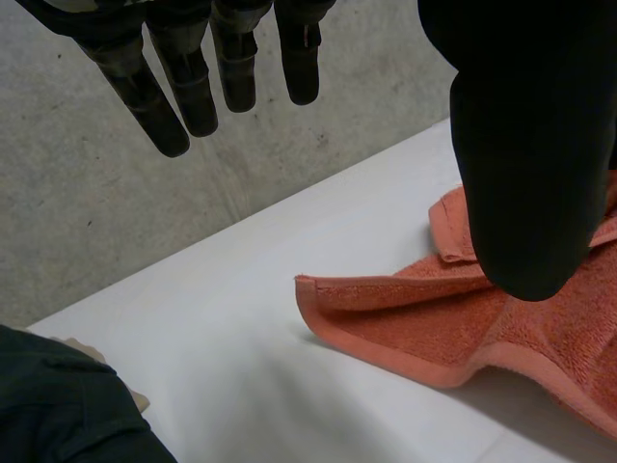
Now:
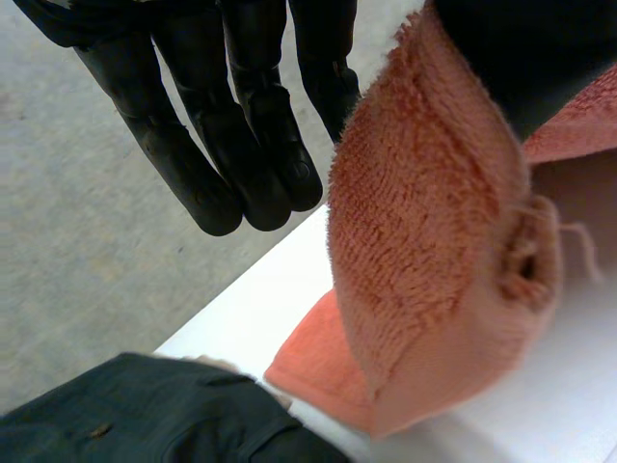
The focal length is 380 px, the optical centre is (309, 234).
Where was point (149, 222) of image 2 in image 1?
[61, 185]
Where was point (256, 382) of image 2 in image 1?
[117, 374]
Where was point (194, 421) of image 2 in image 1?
[17, 403]
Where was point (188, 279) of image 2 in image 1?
[90, 256]
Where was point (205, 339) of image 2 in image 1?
[90, 323]
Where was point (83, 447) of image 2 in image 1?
out of view
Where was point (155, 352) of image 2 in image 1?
[29, 328]
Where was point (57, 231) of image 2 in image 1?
out of view
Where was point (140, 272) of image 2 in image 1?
[35, 236]
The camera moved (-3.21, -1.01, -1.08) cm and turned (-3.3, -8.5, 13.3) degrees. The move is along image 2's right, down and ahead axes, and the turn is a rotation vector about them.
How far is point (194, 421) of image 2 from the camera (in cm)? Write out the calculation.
In image 1: (17, 403)
Lens distortion: small
Corrected for the turn = (17, 403) rotated by (3.3, 8.5, -13.3) degrees = (141, 414)
Shift in x = 141 − 194 = -53 px
Pixels from centre = 141 − 309 = -168 px
Depth = (focal length × move right − pixels from centre × move ahead) / shift = (380 × (-3.21) − (-168) × (-1.08)) / (-53) = (-1219.8 − 181.44) / (-53) = -1401.24 / (-53) = 26.4 cm
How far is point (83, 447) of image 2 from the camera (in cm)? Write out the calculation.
In image 1: out of view, so can't triangulate
Depth ≈ 29.1 cm
